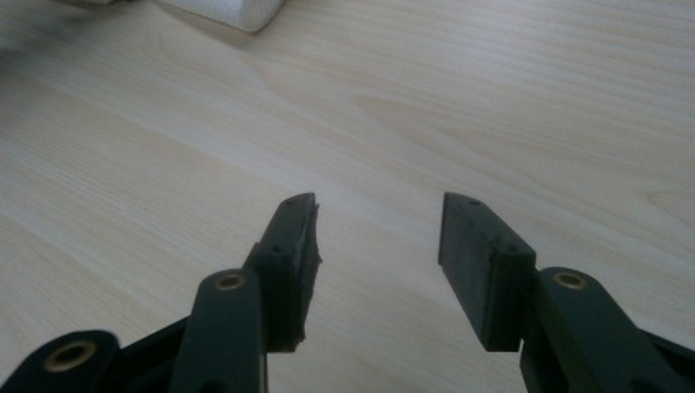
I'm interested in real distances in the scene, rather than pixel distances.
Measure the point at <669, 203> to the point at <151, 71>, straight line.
295 mm
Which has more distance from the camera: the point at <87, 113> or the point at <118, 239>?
The point at <87, 113>
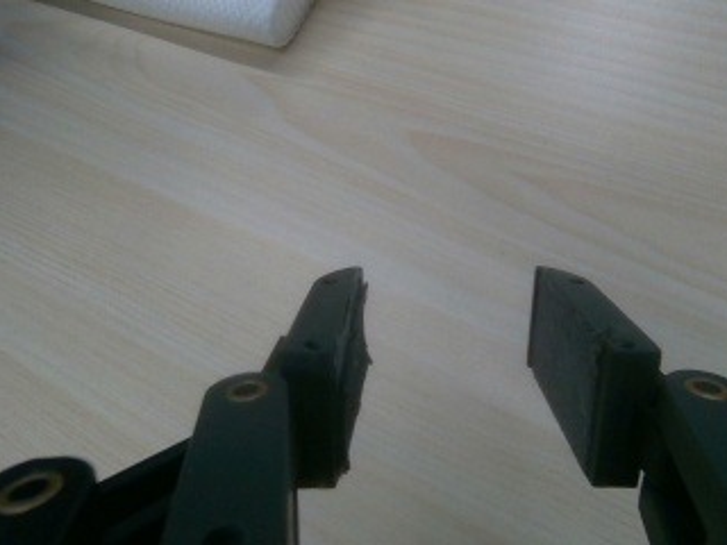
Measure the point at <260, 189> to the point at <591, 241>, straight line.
128 mm
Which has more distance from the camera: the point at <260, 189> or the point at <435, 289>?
The point at <260, 189>
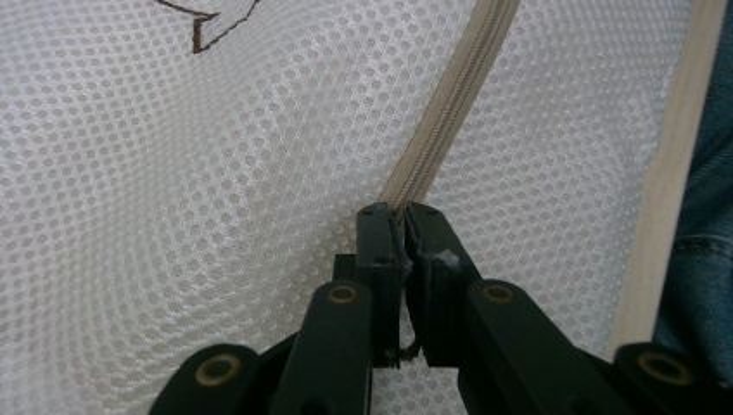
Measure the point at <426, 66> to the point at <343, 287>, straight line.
77 mm
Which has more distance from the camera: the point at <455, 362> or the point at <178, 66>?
The point at <178, 66>
